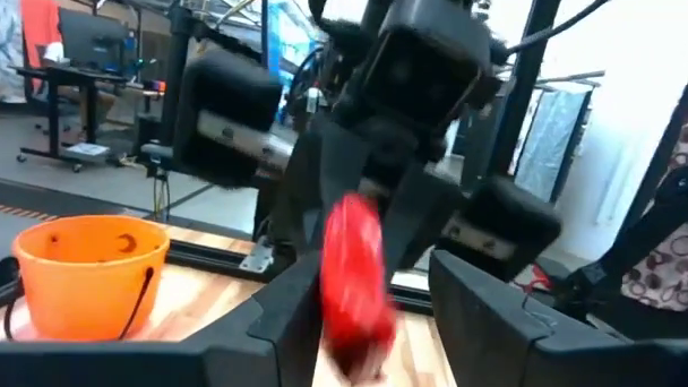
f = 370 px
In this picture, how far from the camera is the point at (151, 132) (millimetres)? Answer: Roughly 4402 mm
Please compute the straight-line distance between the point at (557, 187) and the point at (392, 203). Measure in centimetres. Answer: Roughly 422.4 cm
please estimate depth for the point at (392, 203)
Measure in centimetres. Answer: Roughly 15.9 cm
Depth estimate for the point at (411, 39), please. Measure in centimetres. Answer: Roughly 15.5 cm
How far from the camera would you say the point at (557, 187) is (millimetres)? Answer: Roughly 3771 mm
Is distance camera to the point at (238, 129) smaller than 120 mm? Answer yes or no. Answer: No
